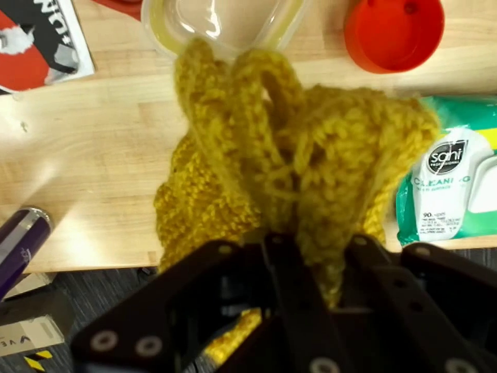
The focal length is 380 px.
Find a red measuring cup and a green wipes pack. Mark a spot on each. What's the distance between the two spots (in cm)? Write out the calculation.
Red measuring cup: at (394, 27), depth ≈ 33.6 cm
Green wipes pack: at (480, 189), depth ≈ 36.7 cm
Difference in the image plane ≈ 17.3 cm
Depth difference = 36.7 - 33.6 = 3.1 cm
Straight-line distance = sqrt(difference in the image plane^2 + depth difference^2) = sqrt(17.3^2 + 3.1^2) = 17.6 cm
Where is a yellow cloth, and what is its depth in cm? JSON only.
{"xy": [295, 156], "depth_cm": 13.2}
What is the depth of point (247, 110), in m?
0.14
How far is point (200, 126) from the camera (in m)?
0.15
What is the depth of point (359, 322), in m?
0.09
